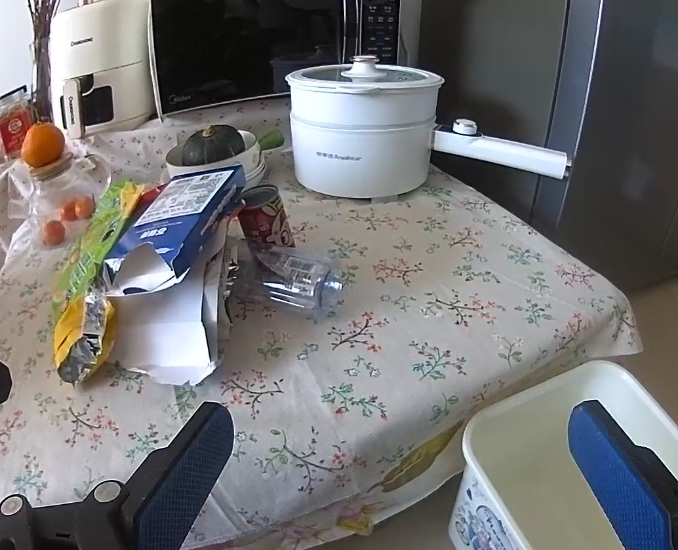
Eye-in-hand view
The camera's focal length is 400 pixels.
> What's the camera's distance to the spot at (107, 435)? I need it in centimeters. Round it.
approximately 28cm
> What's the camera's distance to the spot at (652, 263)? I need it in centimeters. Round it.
approximately 76cm
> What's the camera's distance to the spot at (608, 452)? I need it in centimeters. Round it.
approximately 7cm
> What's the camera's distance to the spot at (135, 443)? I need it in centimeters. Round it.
approximately 28cm
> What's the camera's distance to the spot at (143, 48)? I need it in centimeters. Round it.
approximately 66cm
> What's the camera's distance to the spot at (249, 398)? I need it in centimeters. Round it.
approximately 32cm
